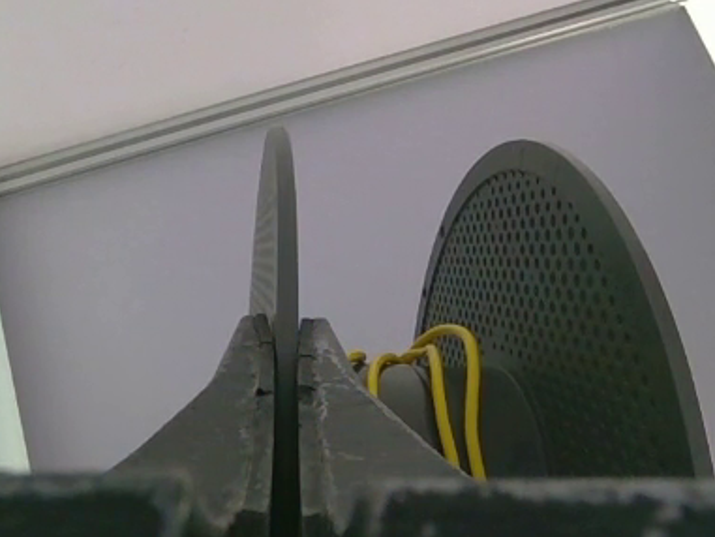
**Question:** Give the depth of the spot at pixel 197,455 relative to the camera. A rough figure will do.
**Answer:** 84 mm

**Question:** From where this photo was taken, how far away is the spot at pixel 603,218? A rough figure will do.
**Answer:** 155 mm

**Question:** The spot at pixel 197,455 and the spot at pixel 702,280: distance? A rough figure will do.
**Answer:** 992 mm

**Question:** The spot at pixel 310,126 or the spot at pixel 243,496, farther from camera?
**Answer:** The spot at pixel 310,126

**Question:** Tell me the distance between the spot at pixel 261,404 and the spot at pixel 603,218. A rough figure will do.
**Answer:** 83 mm

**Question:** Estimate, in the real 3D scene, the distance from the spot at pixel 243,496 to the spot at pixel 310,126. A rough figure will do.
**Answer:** 962 mm

